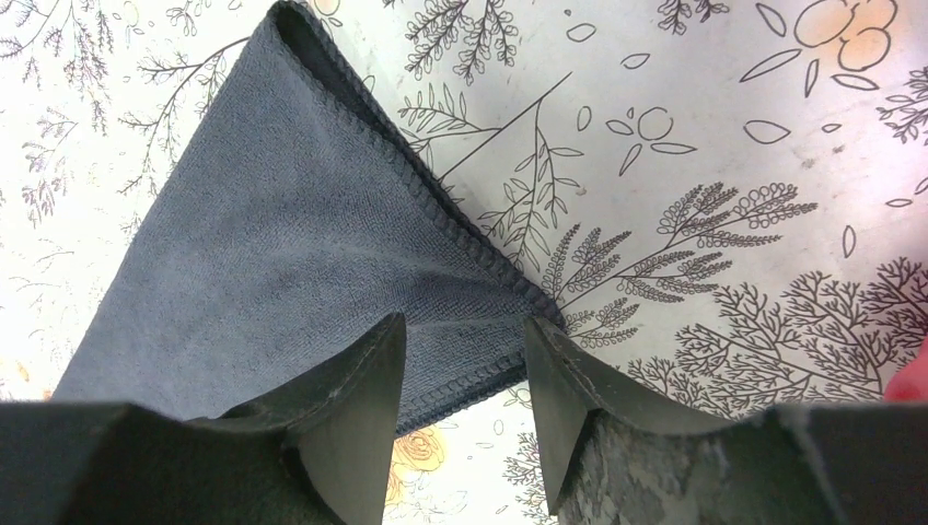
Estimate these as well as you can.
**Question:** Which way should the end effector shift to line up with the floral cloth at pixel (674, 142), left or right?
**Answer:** right

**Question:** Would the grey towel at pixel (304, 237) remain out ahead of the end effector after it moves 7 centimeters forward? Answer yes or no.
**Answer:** no

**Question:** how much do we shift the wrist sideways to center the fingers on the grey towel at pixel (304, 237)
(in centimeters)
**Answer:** left by 6

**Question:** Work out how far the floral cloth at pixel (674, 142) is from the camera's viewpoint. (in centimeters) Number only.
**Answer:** 12

